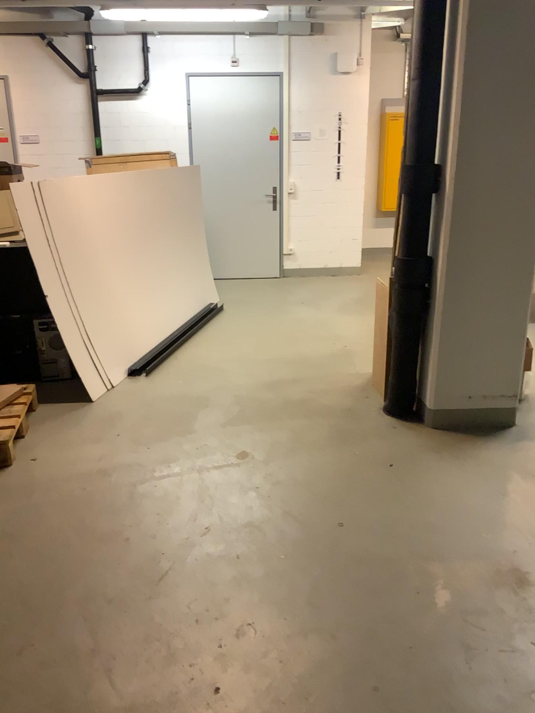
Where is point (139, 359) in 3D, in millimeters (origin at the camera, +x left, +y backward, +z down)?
(951, -4449, 80)

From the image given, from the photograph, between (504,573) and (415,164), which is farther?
(415,164)

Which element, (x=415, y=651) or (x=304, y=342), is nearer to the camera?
(x=415, y=651)

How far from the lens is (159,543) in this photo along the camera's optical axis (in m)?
2.42

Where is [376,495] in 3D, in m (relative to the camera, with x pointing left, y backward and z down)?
(-0.50, -2.72, 0.67)

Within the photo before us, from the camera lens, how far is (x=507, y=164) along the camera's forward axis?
9.70 feet

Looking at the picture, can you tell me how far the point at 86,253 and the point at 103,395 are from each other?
3.30 feet

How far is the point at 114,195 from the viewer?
4.55 metres

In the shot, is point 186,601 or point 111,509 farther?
point 111,509

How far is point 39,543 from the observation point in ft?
7.97

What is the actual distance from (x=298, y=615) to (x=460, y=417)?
5.71 feet

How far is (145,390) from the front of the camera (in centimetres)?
397

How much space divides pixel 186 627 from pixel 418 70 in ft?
8.60

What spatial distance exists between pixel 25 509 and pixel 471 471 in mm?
2099

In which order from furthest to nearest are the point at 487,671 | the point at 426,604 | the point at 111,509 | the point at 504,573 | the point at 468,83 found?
the point at 468,83 > the point at 111,509 > the point at 504,573 > the point at 426,604 > the point at 487,671

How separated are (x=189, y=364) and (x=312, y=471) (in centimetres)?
175

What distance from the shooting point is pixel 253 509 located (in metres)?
2.63

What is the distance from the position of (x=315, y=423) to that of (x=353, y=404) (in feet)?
1.28

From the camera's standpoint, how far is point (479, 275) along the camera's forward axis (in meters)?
3.11

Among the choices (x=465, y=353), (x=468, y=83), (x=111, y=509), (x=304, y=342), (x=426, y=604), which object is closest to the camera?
(x=426, y=604)

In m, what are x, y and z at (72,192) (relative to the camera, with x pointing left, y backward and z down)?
(1.31, -4.02, -1.06)

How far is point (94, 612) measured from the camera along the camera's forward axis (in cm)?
206

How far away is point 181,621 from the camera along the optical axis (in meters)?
2.01
